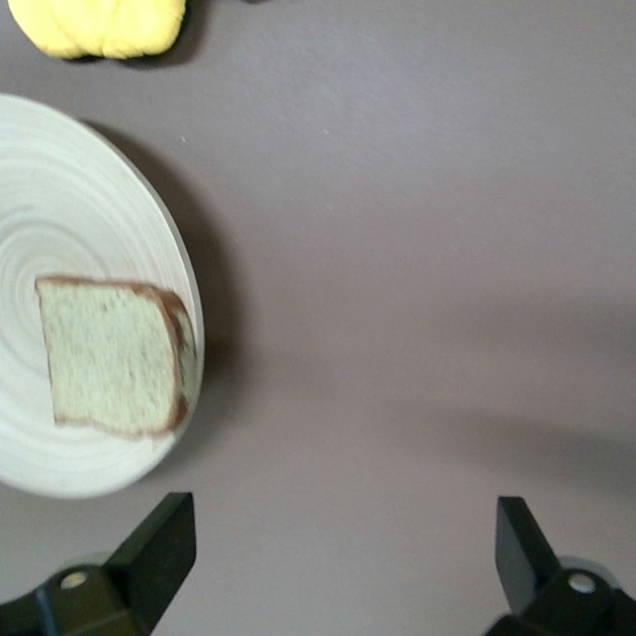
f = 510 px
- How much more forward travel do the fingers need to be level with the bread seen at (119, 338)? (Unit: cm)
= 19.0
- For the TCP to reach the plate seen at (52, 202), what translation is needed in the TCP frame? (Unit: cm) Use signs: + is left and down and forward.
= (23.0, -12.1, 22.6)
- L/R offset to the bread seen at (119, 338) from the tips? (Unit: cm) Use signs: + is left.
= 16.8
